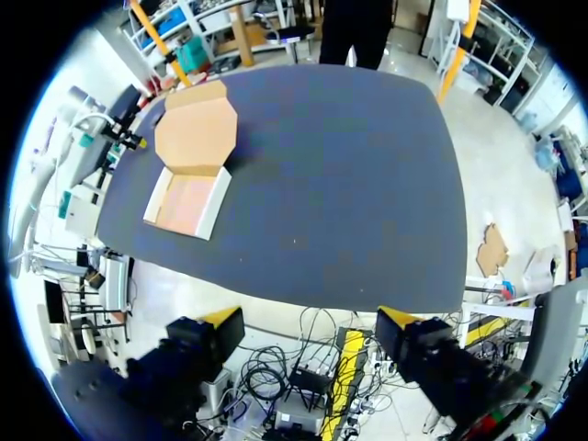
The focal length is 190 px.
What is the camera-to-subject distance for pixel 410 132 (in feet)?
1.185

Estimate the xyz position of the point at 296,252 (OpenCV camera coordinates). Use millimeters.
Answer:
(-19, 28, 325)

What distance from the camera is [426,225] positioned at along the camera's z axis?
0.313m

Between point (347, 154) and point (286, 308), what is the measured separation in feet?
2.833

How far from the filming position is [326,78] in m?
0.429

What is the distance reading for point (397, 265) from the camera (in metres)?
0.304

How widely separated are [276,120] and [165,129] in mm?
271

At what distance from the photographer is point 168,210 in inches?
14.67

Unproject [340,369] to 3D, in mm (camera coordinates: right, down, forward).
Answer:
(178, 724, 849)

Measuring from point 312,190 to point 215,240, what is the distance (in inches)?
8.25

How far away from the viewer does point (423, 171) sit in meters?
0.337

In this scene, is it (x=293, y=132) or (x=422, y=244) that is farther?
(x=293, y=132)

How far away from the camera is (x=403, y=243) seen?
311mm

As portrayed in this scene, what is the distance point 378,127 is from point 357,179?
0.525ft

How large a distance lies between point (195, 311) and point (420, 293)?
1301mm

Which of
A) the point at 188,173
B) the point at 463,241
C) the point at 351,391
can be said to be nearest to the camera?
the point at 463,241

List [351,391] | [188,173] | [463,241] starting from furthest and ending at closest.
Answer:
1. [351,391]
2. [188,173]
3. [463,241]

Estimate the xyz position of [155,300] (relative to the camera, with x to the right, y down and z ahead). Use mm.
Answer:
(-1211, 519, 1120)

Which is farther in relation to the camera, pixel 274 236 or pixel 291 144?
pixel 291 144

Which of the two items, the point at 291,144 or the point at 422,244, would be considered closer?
the point at 422,244

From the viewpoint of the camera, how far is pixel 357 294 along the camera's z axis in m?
0.300

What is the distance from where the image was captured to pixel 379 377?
0.853m

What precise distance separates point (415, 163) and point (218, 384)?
48.00 inches
